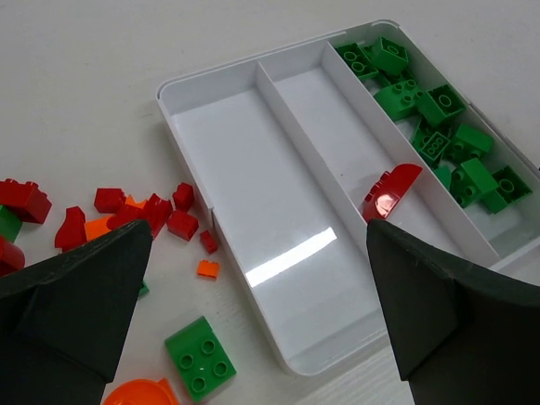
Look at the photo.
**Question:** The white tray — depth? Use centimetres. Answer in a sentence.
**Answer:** The white tray has a depth from the camera of 35.0 cm.

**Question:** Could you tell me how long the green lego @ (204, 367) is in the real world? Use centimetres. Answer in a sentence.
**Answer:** Measured along its longest side, the green lego @ (204, 367) is about 4.5 cm.

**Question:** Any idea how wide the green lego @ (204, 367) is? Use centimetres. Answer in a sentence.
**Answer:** The span of the green lego @ (204, 367) from edge to edge is 3.1 cm.

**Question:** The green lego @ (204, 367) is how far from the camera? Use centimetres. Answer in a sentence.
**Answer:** Judging by eye, the green lego @ (204, 367) is 23.8 cm from the camera.

